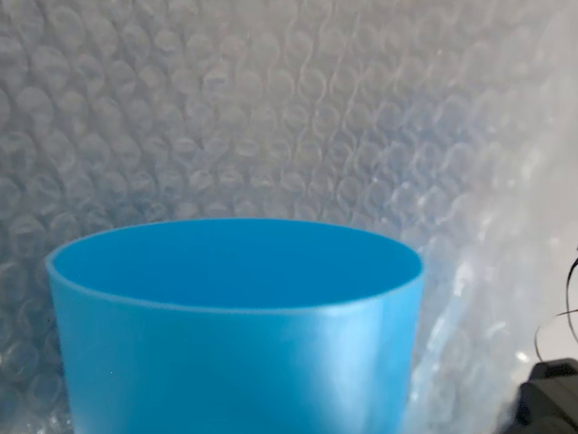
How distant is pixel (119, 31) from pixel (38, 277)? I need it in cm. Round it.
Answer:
6
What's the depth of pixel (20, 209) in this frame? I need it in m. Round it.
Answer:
0.10
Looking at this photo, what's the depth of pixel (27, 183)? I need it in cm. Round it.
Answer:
10
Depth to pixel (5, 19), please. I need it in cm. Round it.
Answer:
9
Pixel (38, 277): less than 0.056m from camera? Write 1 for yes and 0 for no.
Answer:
0
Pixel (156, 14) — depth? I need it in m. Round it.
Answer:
0.12
